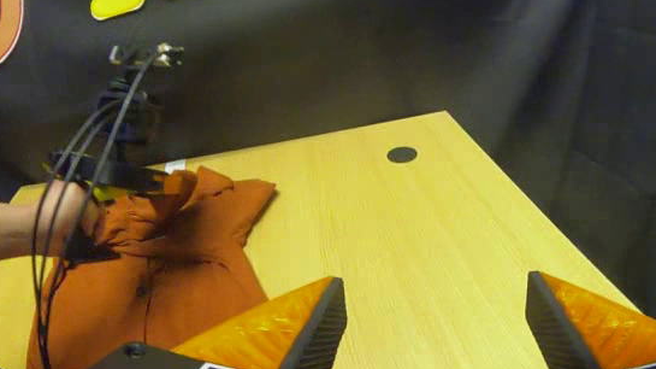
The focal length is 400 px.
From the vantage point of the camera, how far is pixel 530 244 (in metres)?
0.429

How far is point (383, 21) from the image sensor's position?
63.3 centimetres

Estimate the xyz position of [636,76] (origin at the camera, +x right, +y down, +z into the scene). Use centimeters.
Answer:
(59.8, -22.7, 55.1)

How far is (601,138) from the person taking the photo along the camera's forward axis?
0.698 meters

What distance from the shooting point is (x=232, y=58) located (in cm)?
65.4

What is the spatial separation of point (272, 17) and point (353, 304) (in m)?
0.523

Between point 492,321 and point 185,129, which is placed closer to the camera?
point 492,321

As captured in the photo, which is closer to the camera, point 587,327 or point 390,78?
point 587,327

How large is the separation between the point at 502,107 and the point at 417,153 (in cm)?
26.7

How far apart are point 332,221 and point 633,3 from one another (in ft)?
2.371

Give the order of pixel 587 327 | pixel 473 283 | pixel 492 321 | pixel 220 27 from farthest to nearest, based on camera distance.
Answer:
pixel 220 27 > pixel 473 283 > pixel 492 321 > pixel 587 327

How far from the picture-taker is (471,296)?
1.301 feet

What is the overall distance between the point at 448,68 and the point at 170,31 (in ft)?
1.798

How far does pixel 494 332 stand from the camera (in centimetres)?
34.6

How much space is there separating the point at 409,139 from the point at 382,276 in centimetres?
37.7

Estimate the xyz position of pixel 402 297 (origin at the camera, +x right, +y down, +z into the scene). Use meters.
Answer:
(0.078, 0.148, 0.422)

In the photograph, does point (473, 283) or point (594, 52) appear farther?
point (594, 52)

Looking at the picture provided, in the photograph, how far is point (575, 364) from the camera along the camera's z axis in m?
0.083

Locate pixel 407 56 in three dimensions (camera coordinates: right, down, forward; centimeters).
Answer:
(14.6, -27.8, 68.8)

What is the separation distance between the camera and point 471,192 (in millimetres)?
554

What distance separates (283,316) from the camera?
0.131 metres

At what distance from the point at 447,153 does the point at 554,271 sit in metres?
0.347

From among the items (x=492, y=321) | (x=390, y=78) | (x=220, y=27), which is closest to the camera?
(x=492, y=321)
